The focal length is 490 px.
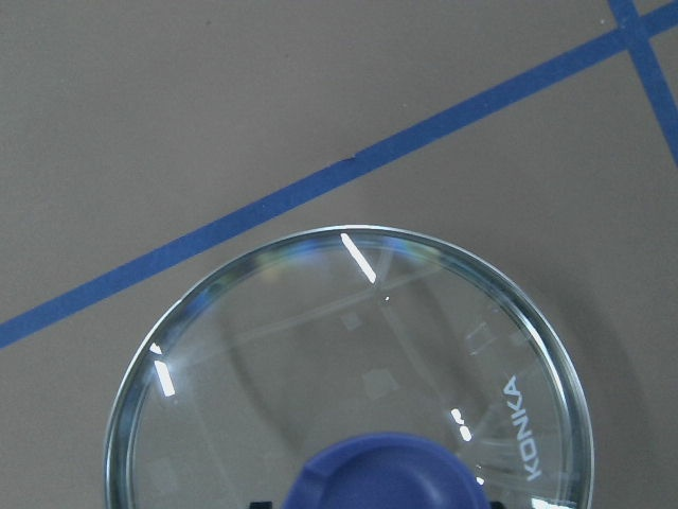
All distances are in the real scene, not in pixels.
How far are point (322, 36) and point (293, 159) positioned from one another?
5.5 cm

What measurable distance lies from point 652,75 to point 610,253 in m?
0.080

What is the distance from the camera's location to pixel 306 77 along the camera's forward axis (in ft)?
0.710

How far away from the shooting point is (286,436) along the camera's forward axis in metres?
0.221

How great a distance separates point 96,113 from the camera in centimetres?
21.8

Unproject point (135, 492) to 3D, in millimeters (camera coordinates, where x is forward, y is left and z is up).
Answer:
(209, 87, -101)

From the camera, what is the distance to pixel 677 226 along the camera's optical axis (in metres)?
0.220

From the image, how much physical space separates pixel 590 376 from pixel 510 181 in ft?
0.319

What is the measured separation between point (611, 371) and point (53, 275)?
0.260 meters

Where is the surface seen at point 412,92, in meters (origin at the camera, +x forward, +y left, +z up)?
(0.217, -0.032, 0.072)

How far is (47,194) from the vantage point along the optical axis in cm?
22.2

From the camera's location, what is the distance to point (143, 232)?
223mm

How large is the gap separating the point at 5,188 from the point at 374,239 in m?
0.168

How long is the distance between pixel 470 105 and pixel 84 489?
0.253m

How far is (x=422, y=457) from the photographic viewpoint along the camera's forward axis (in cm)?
15.2

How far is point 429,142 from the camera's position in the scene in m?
0.218

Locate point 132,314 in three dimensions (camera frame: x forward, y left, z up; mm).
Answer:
(226, 95, -27)

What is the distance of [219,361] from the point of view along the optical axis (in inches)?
8.61
